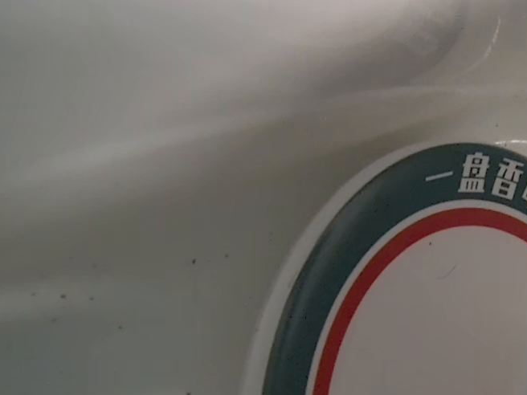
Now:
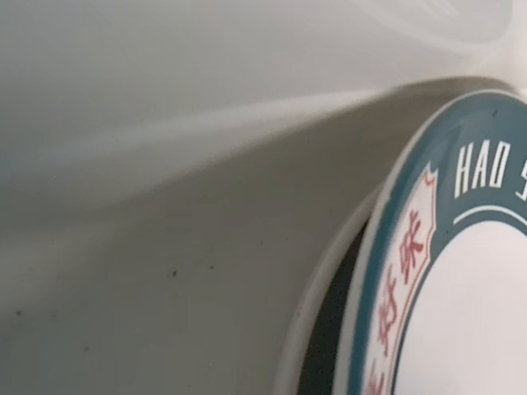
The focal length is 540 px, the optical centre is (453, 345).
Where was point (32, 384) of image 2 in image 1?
[71, 364]
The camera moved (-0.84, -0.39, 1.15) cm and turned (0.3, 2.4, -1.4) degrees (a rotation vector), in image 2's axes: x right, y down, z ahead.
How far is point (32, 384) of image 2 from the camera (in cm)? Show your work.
Same point in image 1: (71, 364)
Lens distortion: small
Without the rotation = (71, 364) rotated by (-0.3, -2.4, 1.4) degrees = (36, 358)
Parallax in y = 358 - 384 = -26 px
Pixels from centre = 358 - 345 = 13 px
Depth = (focal length * move down - pixels from centre * move ahead) / parallax = (540 * (-0.39) - 13 * 1.15) / (-26) = (-210.6 - 14.95) / (-26) = -225.55 / (-26) = 8.7 cm
